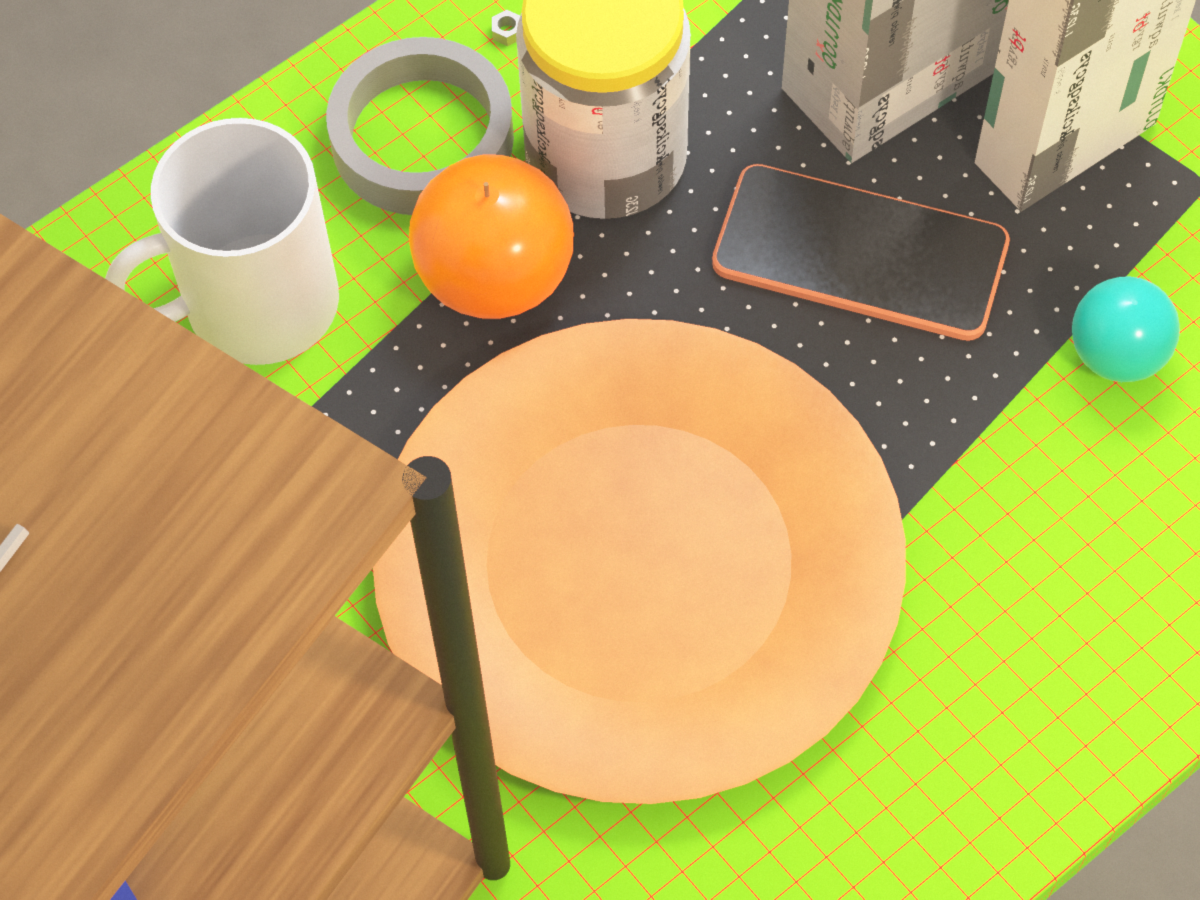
Checking: how far is the jar seen at column 605, row 99 from my camera right now, in feet?
Answer: 4.0 ft
Report the depth value at the phone seen at column 861, row 251. In feet, please.
Answer: 4.2 ft
distance camera point column 802, row 432
In feet, please.
Answer: 4.1 ft
What's the z-distance of point column 1175, row 39 from the camera, in feet?
Answer: 4.1 ft
depth of the ball seen at column 1125, row 329
In feet, please.
Answer: 4.0 ft
